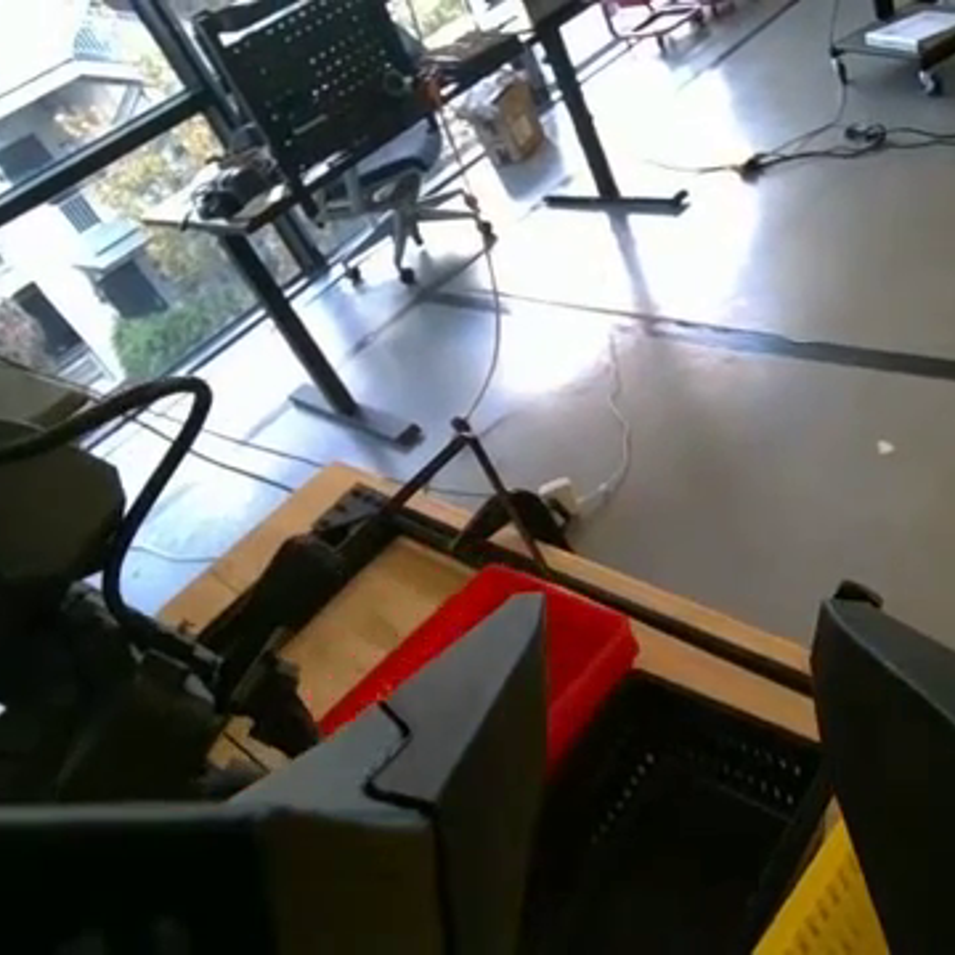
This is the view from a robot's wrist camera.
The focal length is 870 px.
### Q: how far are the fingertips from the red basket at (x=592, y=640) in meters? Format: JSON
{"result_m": 0.35}

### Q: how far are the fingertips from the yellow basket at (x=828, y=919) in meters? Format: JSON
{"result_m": 0.27}

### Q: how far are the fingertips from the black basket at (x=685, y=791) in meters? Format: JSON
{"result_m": 0.40}

